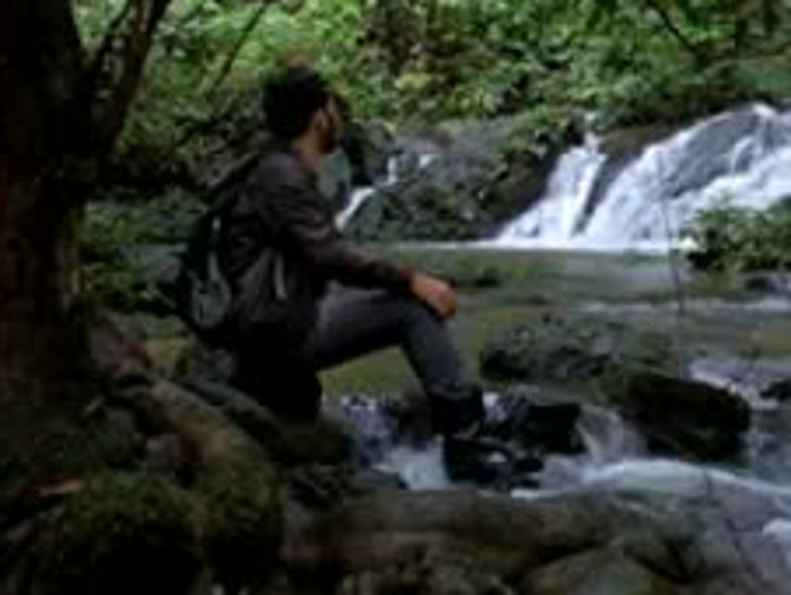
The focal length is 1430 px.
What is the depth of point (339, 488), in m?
4.410
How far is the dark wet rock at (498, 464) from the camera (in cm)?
508.6
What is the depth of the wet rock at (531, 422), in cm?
570.3
